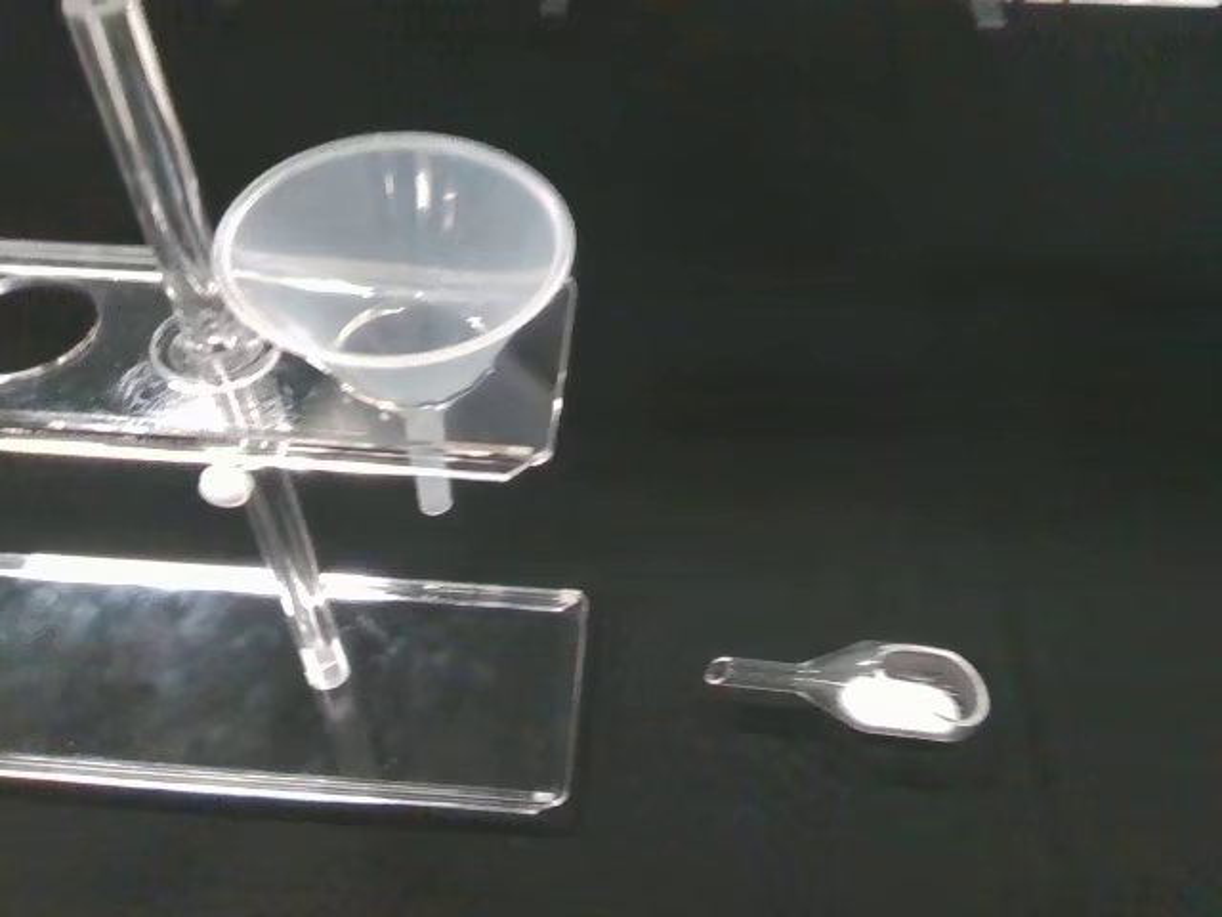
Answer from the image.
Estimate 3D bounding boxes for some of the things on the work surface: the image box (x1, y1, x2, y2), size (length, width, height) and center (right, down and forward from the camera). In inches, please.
clear scoop: [705, 642, 991, 741], [4.2, 1.1, 0.9], [3.6, 3.5, 17.9] in

